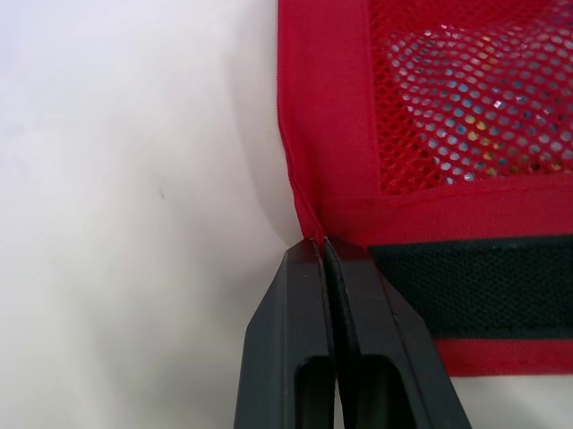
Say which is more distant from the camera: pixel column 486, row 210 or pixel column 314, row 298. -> Pixel column 486, row 210.
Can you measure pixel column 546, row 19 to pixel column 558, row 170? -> Approx. 5.6 cm.
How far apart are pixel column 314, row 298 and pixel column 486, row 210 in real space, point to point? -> Approx. 5.9 cm.
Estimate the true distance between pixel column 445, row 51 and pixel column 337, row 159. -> Approx. 5.3 cm.
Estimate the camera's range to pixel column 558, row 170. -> Approx. 9.8 cm.
